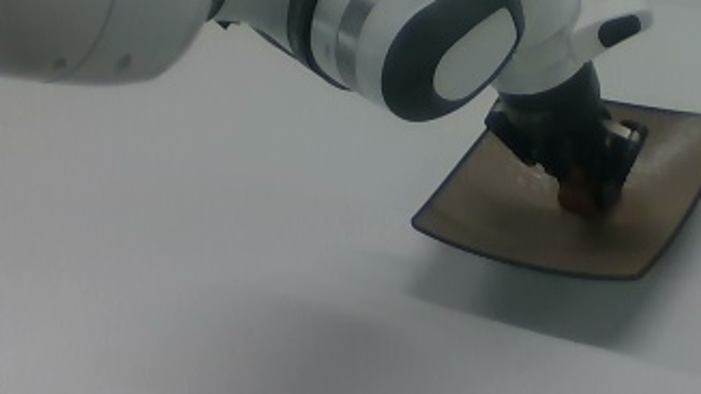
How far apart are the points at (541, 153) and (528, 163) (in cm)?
3.3
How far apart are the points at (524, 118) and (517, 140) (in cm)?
9.2
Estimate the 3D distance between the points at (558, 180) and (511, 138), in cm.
5.6
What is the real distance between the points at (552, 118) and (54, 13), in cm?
43.3
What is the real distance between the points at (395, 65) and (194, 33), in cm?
16.1
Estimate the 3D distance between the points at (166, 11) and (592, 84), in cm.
39.9
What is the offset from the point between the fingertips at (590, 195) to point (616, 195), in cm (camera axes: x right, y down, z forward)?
1.9, -0.2, -2.1
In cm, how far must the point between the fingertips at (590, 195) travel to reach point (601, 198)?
3.0
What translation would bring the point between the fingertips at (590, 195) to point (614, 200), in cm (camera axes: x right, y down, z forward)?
1.6, 0.0, -2.7
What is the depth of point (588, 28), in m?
0.900
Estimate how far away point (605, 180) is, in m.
1.025
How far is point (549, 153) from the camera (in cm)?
102.0
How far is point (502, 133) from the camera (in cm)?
103.5
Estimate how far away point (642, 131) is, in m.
0.978
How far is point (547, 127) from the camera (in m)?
0.952
